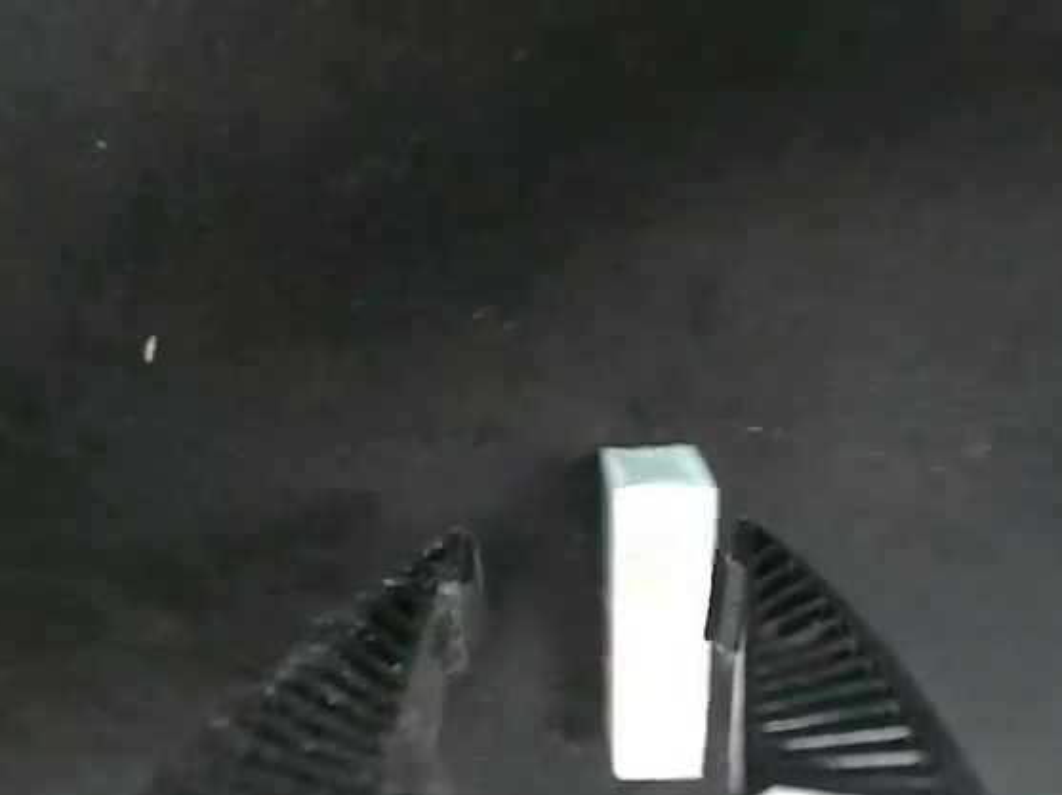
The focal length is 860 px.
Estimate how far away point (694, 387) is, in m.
0.15
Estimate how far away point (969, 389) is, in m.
0.15
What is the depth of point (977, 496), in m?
0.16
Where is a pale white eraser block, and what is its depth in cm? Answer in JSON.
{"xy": [658, 611], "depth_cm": 14.5}
